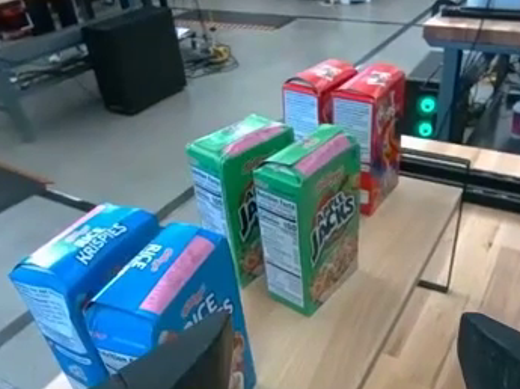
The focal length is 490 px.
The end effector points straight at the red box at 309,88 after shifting 0.010m left and 0.044m up.
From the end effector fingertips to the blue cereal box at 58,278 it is 0.184m.
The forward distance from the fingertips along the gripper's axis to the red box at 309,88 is 0.357m.
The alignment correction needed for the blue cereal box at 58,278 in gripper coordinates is 0.133m left and 0.038m down.
